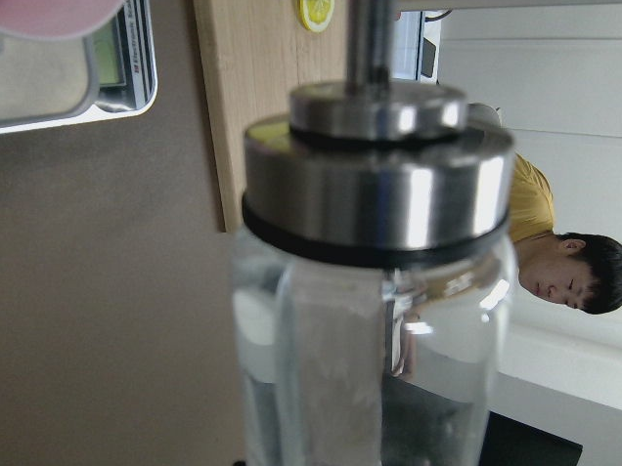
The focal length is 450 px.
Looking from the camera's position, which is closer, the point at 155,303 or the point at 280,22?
the point at 155,303

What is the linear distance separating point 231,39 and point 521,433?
0.702 metres

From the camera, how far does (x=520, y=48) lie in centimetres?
210.1

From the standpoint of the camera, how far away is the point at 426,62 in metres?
1.072

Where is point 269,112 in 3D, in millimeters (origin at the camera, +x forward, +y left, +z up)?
(397, 37, 106)

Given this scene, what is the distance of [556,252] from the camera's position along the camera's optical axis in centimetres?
118.3

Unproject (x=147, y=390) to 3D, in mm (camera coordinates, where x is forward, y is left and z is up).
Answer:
(357, 129, -124)

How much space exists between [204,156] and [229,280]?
0.398ft

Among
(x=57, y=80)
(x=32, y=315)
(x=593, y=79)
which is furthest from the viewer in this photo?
(x=593, y=79)

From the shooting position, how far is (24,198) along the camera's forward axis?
0.248 meters

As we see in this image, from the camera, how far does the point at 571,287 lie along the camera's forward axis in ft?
3.729

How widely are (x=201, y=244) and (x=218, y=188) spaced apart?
0.050 meters

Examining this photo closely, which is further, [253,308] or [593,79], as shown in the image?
[593,79]

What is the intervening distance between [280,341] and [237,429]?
251 millimetres

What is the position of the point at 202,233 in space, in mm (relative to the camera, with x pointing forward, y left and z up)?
(377, 90, 0)

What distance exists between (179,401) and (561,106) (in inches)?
89.05

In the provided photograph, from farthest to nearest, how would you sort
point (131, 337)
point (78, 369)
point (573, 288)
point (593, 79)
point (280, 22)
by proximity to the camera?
point (593, 79), point (573, 288), point (280, 22), point (131, 337), point (78, 369)

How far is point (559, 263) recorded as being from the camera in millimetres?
1162

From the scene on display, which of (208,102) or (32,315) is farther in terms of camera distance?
(208,102)

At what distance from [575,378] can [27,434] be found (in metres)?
2.236

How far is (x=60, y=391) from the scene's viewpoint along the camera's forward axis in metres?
0.290

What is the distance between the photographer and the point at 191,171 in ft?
1.158

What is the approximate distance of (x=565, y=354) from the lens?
2065 mm
